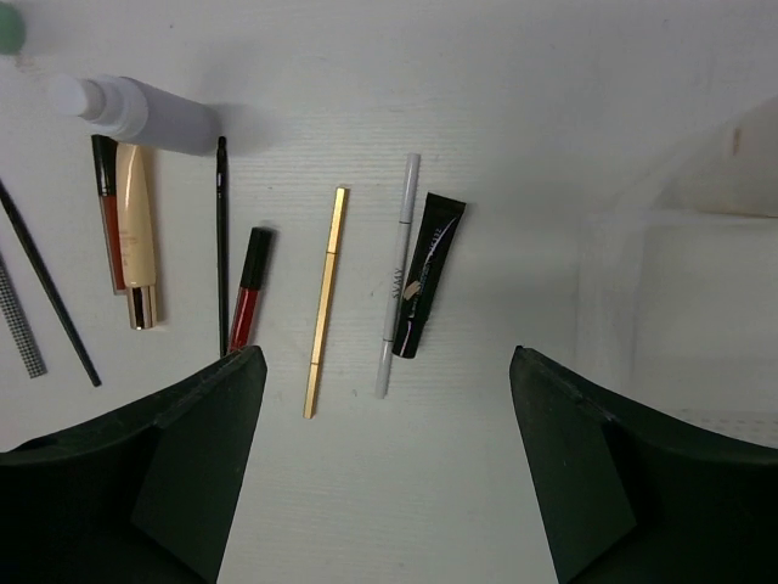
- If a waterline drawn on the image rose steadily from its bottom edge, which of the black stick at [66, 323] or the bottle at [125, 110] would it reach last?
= the bottle
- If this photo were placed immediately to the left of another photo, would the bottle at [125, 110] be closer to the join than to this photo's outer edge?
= no
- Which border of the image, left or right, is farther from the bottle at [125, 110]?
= right
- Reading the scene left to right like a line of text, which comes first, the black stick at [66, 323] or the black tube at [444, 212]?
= the black stick
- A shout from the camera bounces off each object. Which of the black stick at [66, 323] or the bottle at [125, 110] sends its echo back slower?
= the black stick
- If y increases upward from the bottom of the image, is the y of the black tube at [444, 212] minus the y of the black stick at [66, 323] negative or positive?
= positive
